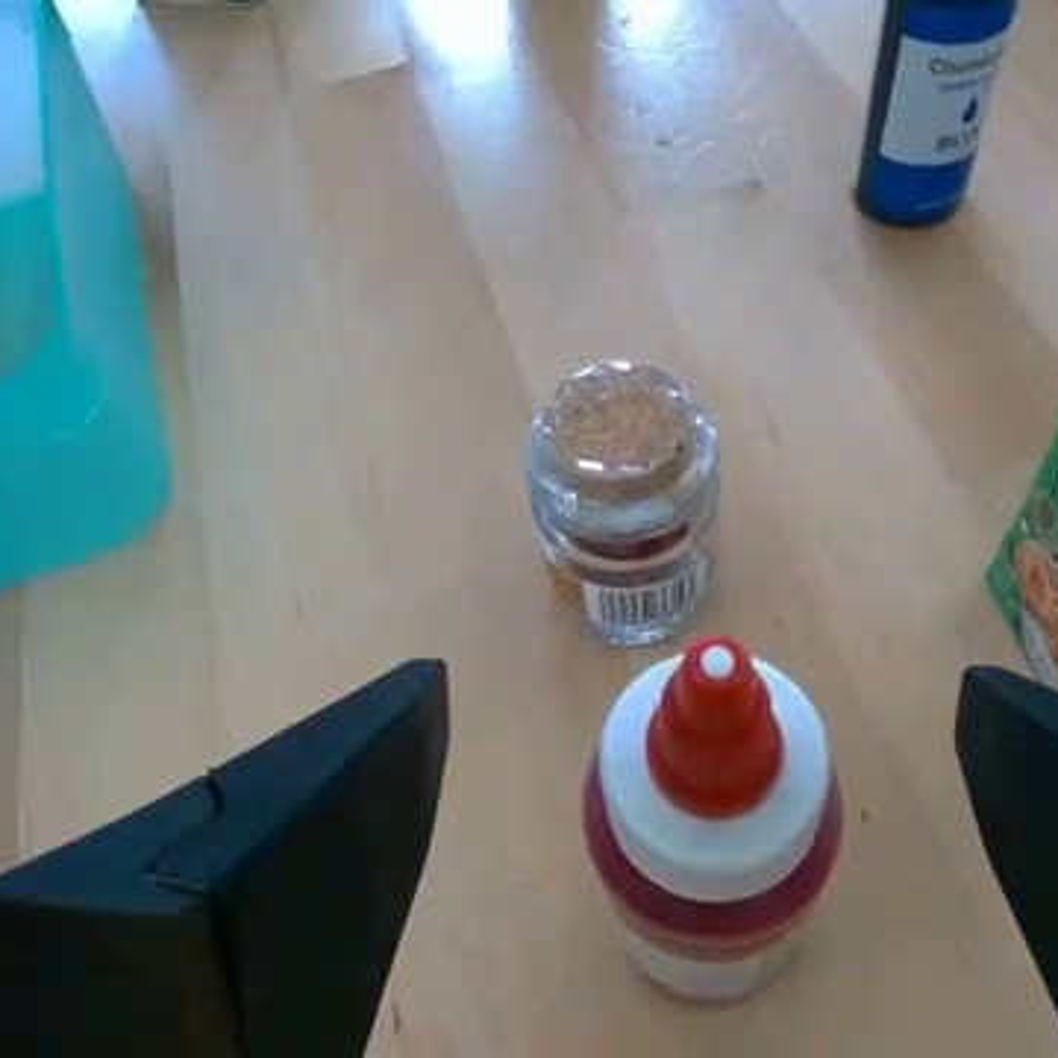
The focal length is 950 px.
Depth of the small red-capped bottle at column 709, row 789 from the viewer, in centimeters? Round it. Around 10 cm.
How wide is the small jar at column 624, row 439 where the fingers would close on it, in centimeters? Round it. I'd say 4 cm.
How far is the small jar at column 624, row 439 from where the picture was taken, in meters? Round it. Roughly 0.18 m.
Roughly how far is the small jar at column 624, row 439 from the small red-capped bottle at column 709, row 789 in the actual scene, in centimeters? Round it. Somewhere around 9 cm.
